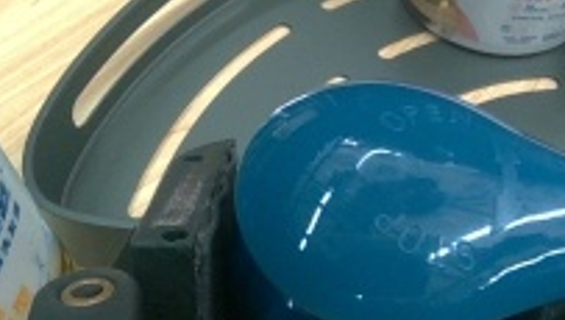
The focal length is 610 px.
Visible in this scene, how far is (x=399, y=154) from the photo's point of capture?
0.079 m

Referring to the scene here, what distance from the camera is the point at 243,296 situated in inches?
3.43

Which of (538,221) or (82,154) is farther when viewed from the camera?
(82,154)

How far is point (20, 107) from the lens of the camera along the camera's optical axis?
259 millimetres

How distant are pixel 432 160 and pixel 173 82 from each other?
0.661 ft

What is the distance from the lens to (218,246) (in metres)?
0.086

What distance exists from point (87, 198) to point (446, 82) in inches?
6.28

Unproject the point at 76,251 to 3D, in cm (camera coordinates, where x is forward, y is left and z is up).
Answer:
(19.9, 6.8, -3.0)

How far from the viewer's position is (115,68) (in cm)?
26.0

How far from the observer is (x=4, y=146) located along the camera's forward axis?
0.247 m

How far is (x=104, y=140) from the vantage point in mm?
246

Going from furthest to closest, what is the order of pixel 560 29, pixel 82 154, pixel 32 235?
pixel 560 29, pixel 82 154, pixel 32 235

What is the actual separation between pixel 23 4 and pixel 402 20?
0.598 feet

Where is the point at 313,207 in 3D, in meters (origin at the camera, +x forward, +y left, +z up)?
(0.076, -0.004, -0.006)

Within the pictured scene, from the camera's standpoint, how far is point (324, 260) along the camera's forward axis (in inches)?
2.89

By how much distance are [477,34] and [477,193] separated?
0.684 ft

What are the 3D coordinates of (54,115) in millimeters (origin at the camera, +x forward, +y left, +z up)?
(211, 79, 15)

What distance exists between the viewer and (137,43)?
27.1cm

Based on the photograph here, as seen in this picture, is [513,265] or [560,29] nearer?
[513,265]

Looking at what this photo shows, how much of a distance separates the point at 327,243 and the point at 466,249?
0.056ft

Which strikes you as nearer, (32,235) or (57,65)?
(32,235)

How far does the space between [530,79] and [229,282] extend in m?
0.223

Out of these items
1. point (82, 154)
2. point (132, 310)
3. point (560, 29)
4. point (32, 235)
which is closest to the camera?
point (132, 310)
